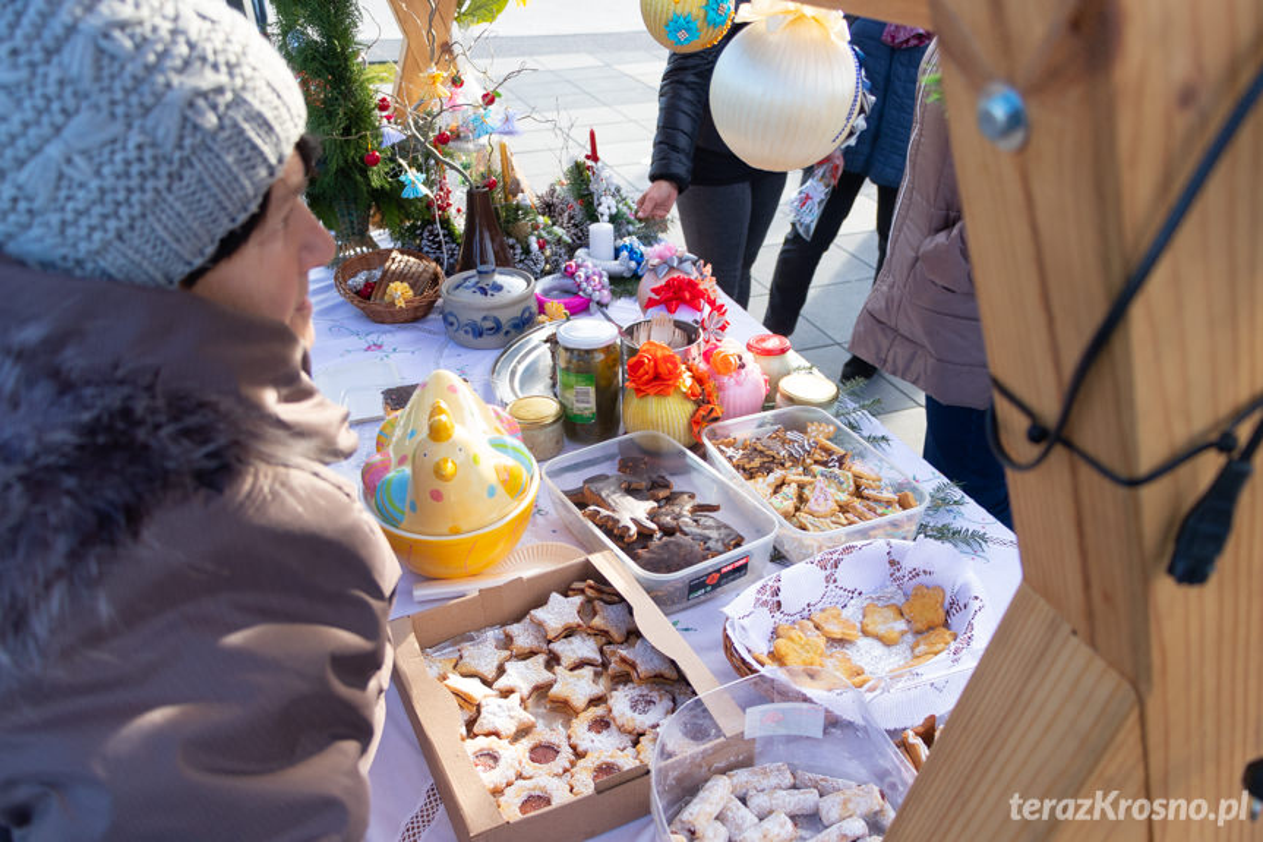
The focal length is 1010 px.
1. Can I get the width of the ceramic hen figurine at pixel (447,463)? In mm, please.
About 170 millimeters
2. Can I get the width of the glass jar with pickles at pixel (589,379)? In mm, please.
About 86 millimeters
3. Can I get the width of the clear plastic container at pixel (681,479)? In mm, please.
About 167 millimeters
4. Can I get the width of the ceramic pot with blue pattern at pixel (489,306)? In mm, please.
About 149 millimeters
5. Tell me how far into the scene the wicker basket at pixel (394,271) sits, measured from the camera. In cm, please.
About 173.4 centimeters
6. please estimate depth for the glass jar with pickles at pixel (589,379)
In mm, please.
About 1379 millimeters
